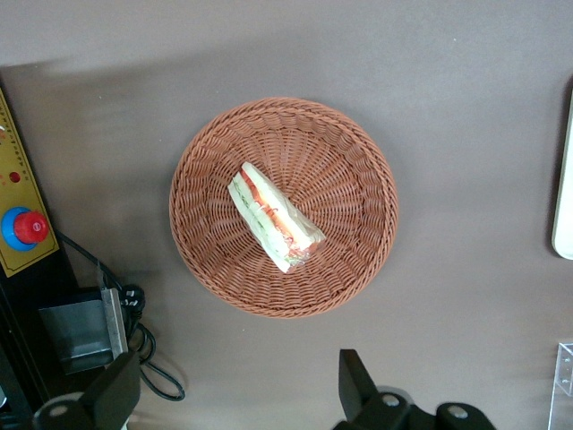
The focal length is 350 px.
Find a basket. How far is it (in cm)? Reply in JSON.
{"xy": [358, 259], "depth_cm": 47.5}
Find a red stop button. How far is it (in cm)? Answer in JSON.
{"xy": [29, 227], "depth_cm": 44.5}
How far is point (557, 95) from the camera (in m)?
0.436
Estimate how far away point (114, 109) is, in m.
0.466
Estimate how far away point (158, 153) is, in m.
0.480
